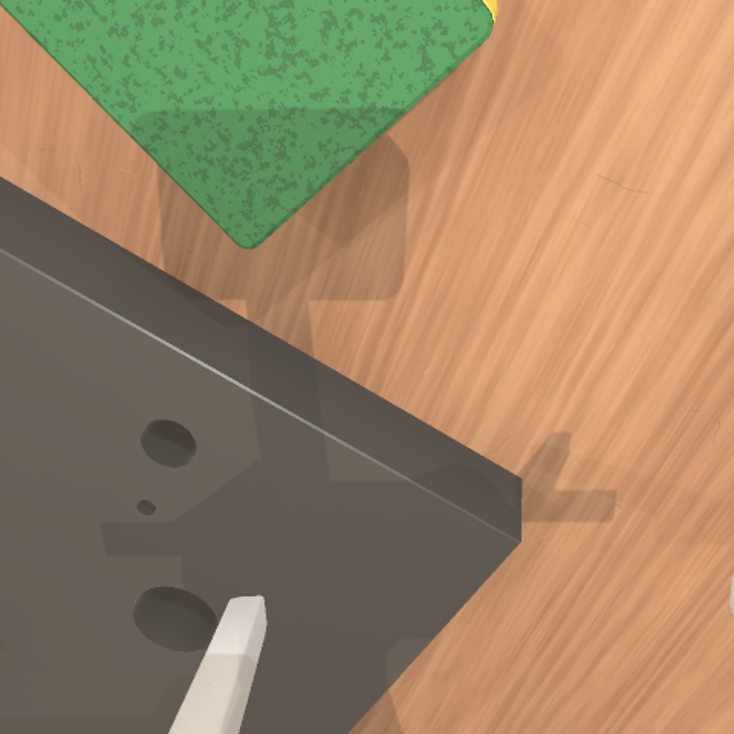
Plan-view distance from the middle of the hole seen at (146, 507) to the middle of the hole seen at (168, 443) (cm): 2.2
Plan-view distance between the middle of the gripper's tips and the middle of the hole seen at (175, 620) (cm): 12.3
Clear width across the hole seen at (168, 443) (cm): 1.4
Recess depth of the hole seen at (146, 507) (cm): 0.4
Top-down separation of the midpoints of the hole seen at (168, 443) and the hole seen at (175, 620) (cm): 6.0
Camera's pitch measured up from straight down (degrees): 30
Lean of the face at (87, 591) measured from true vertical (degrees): 90
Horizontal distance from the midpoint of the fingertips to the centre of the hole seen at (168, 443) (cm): 8.6
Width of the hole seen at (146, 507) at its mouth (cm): 0.5
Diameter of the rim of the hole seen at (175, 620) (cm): 2.5
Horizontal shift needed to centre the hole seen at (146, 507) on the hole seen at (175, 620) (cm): 4.0
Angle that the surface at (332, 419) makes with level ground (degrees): 90
